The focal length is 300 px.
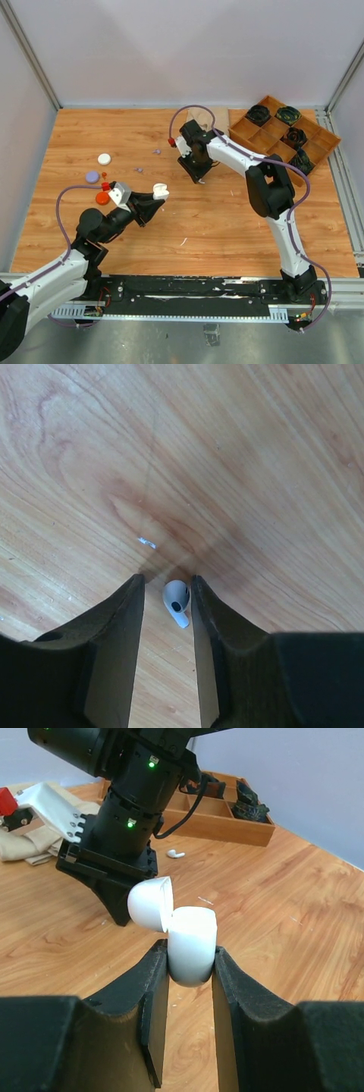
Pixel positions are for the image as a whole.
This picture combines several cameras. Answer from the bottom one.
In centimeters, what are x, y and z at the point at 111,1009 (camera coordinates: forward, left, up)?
(6.8, 1.6, -2.3)

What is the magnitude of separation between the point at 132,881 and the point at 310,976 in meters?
0.261

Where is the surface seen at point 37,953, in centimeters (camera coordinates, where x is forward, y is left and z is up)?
(33.1, 16.0, -4.8)

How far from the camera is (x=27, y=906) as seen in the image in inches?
14.83

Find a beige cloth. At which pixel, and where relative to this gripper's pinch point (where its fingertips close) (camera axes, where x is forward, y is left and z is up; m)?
(11, 845), offset (0.281, 0.248, 0.112)

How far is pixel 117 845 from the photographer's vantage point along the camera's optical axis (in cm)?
29.4

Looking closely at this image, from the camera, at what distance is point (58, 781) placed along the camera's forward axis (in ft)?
2.119

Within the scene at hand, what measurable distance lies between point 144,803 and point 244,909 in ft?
0.819

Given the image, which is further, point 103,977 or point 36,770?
point 36,770

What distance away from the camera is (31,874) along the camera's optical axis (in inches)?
16.57

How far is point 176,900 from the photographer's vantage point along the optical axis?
0.441 metres

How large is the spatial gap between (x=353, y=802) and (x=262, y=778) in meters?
0.241

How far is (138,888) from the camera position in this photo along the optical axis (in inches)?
4.91

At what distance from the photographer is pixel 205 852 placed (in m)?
0.558

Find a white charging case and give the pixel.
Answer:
[193,944]

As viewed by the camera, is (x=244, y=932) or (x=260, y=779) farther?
(x=260, y=779)

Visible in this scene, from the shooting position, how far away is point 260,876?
534 mm

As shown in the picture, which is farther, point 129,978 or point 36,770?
point 36,770

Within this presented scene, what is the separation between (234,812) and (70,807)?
1.253ft
